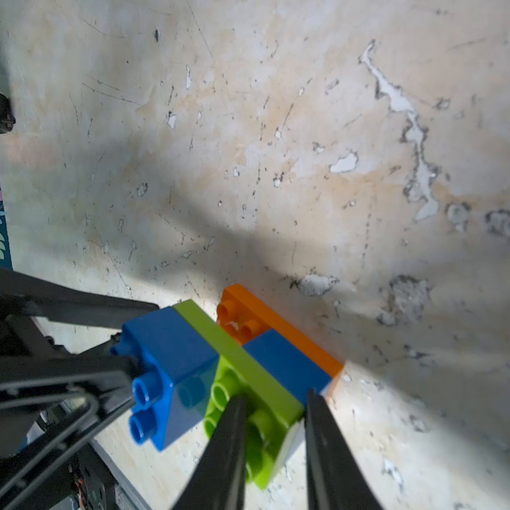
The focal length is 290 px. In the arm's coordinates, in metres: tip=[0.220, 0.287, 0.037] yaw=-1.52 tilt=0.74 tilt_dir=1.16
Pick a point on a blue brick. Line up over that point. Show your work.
Blue brick: pixel (177, 358)
Where the gripper would land: (268, 412)
Gap right in the image ≈ -0.025 m
Gap up in the image ≈ 0.016 m
Image right, in the arm's axes = (cos(yaw), sin(yaw)) = (cos(-1.52), sin(-1.52)) = (0.051, -0.999)
Image up, in the arm's axes = (-sin(yaw), cos(yaw)) = (0.999, 0.051)
Move = gap right · image right + gap up · image up = -0.025 · (0.051, -0.999) + 0.016 · (0.999, 0.051) = (0.015, 0.026) m
Goal = tip + move = (0.220, 0.287) + (0.015, 0.026) = (0.235, 0.313) m
Length of the move = √(0.015² + 0.026²) = 0.030 m
Lined up before moving (within 0.02 m)? 0.030 ≥ 0.02, so no
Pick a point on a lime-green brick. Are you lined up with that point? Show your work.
Lime-green brick: pixel (276, 411)
Where the gripper would land: (268, 412)
Gap right in the image ≈ 0.007 m
Gap up in the image ≈ 0.008 m
Image right, in the arm's axes = (cos(yaw), sin(yaw)) = (cos(-1.52), sin(-1.52)) = (0.051, -0.999)
Image up, in the arm's axes = (-sin(yaw), cos(yaw)) = (0.999, 0.051)
Move = gap right · image right + gap up · image up = 0.007 · (0.051, -0.999) + 0.008 · (0.999, 0.051) = (0.008, -0.007) m
Goal = tip + move = (0.220, 0.287) + (0.008, -0.007) = (0.228, 0.280) m
Length of the move = √(0.008² + (-0.007)²) = 0.011 m
Lined up (within 0.02 m)? 0.011 < 0.02, so yes
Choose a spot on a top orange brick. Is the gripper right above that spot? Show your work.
Top orange brick: pixel (245, 317)
Where the gripper would land: (268, 412)
Gap right in the image ≈ -0.029 m
Gap up in the image ≈ 0.018 m
Image right, in the arm's axes = (cos(yaw), sin(yaw)) = (cos(-1.52), sin(-1.52)) = (0.051, -0.999)
Image up, in the arm's axes = (-sin(yaw), cos(yaw)) = (0.999, 0.051)
Move = gap right · image right + gap up · image up = -0.029 · (0.051, -0.999) + 0.018 · (0.999, 0.051) = (0.017, 0.030) m
Goal = tip + move = (0.220, 0.287) + (0.017, 0.030) = (0.237, 0.317) m
Length of the move = √(0.017² + 0.030²) = 0.034 m
Lined up (within 0.02 m)? 0.034 ≥ 0.02, so no
